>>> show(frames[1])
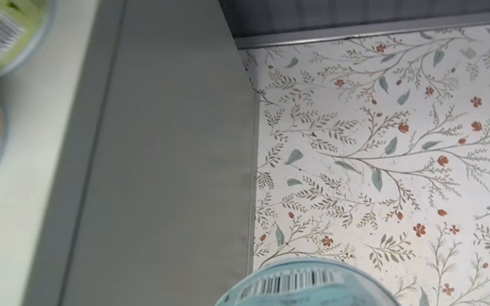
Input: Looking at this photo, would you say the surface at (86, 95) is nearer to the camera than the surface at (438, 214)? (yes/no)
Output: Yes.
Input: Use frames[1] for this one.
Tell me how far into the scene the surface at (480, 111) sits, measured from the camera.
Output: Approx. 47.4 centimetres.
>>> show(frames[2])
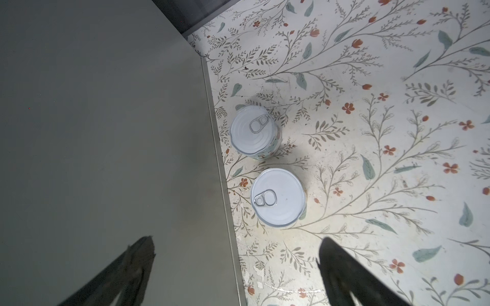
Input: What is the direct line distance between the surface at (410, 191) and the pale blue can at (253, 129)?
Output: Approx. 22.4 centimetres.
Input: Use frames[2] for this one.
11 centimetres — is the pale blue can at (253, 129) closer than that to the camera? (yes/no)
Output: No.
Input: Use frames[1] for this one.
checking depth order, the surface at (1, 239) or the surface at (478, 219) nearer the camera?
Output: The surface at (1, 239).
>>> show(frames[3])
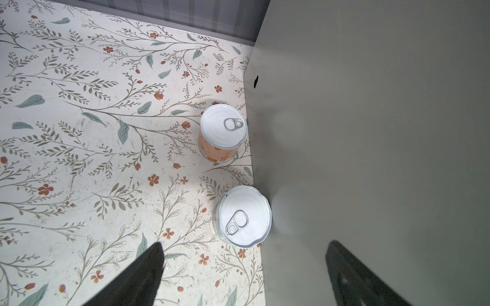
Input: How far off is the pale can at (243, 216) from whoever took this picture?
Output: Approx. 23.1 centimetres.
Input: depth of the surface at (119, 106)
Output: Approx. 29.5 centimetres.
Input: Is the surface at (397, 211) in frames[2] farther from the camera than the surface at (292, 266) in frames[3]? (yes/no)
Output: Yes.
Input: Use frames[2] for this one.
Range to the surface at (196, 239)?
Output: Approx. 22.8 centimetres.
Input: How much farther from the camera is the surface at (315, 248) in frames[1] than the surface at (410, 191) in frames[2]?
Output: 23.7 centimetres.
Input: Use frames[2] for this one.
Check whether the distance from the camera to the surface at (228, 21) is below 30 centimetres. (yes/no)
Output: No.
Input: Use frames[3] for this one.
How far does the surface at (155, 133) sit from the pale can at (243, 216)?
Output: Approx. 19.9 centimetres.
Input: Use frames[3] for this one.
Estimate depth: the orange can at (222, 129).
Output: Approx. 26.9 centimetres.
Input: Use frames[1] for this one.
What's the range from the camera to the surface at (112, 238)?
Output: Approx. 20.4 centimetres.
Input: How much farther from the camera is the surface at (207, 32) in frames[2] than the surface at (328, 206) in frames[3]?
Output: 28.2 centimetres.
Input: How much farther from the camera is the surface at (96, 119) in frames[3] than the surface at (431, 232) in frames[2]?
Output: 6.3 centimetres.
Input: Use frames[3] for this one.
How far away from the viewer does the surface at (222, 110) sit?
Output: Approx. 28.0 centimetres.
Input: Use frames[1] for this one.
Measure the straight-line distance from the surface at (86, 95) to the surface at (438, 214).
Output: Approx. 43.1 centimetres.
